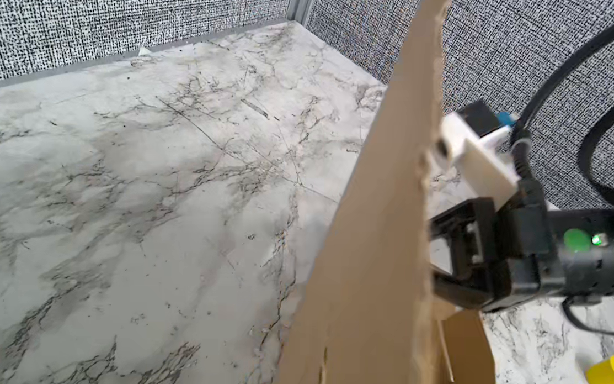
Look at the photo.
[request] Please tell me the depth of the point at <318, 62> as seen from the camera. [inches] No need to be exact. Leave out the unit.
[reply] 26
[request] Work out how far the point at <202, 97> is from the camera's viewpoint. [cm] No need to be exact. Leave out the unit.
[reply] 48
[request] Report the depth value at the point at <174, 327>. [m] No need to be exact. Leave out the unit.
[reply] 0.27
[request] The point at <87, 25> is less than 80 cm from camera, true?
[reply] yes
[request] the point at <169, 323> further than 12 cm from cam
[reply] yes
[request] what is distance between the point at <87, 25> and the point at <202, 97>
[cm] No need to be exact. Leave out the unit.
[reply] 16
